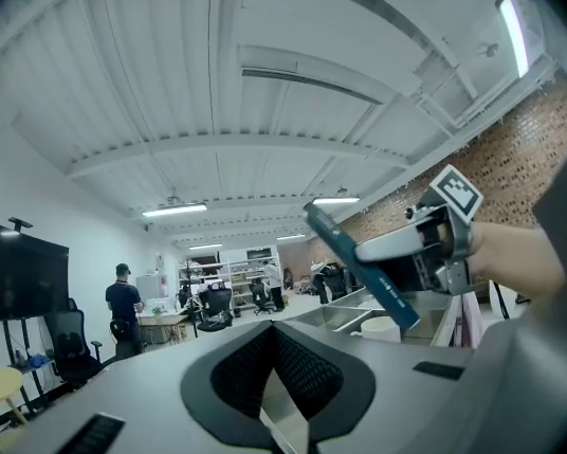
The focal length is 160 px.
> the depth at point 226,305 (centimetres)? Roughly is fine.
267 cm
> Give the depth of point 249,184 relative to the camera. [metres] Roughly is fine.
3.13 m
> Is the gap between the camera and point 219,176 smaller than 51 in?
no
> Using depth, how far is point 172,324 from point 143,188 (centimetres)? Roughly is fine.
232 cm
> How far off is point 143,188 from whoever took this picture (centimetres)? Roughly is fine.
224 cm
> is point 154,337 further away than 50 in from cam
yes
